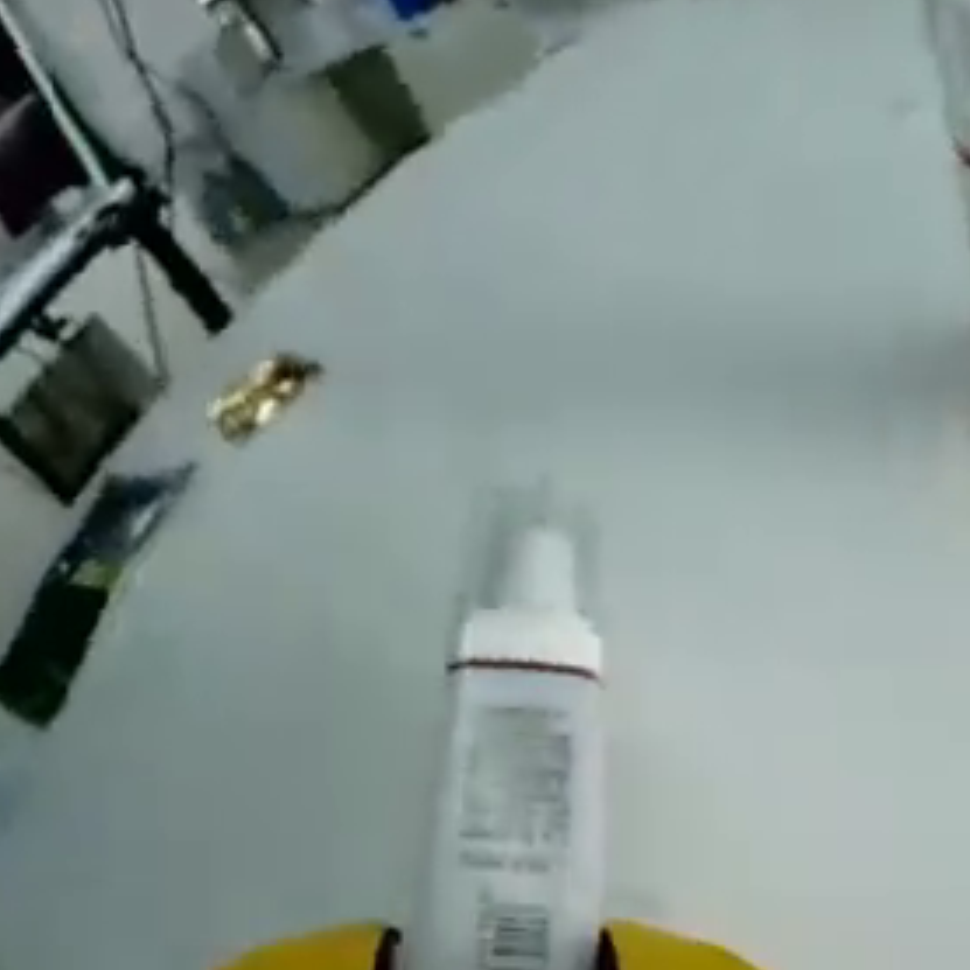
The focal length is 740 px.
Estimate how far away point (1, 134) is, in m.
0.457
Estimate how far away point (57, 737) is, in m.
0.287
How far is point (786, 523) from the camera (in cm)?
18.6
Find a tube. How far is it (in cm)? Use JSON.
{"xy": [502, 940], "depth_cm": 9.5}
